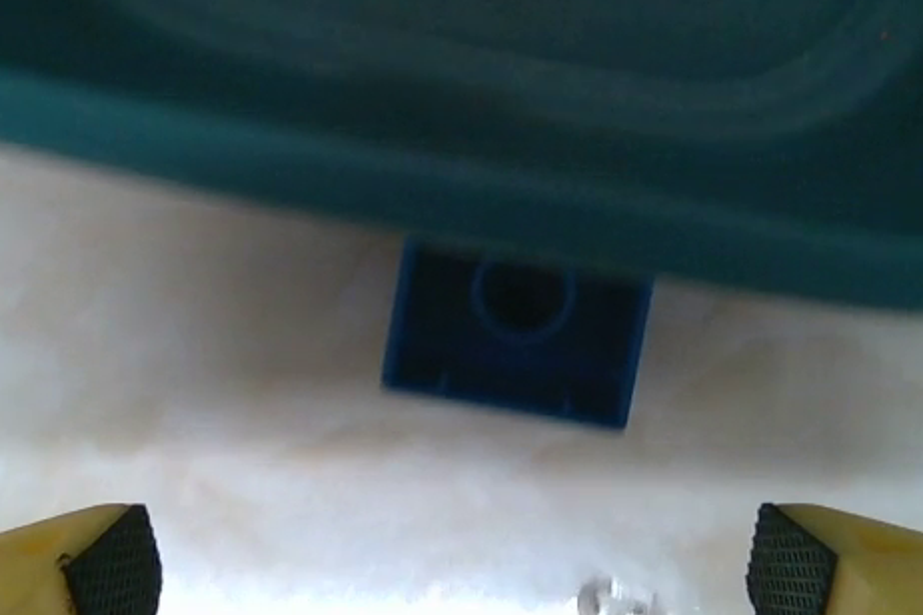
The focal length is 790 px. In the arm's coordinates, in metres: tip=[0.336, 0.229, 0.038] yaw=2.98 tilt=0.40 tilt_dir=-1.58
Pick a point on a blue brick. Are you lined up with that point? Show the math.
Blue brick: pixel (512, 340)
Spot straight below the gripper: (468, 461)
Offset right in the image ≈ 0.007 m
Offset up in the image ≈ 0.023 m
Image right, in the arm's axes = (cos(yaw), sin(yaw)) = (cos(2.98), sin(2.98)) = (-0.987, 0.161)
Image up, in the arm's axes = (-sin(yaw), cos(yaw)) = (-0.161, -0.987)
Move = offset right × image right + offset up × image up = 0.007 × (-0.987, 0.161) + 0.023 × (-0.161, -0.987) = (-0.011, -0.022) m
Goal = tip + move = (0.336, 0.229) + (-0.011, -0.022) = (0.325, 0.207) m
Distance to move = √((-0.011)² + (-0.022)²) = 0.025 m
Lined up (within 0.02 m)? 0.025 ≥ 0.02, so no
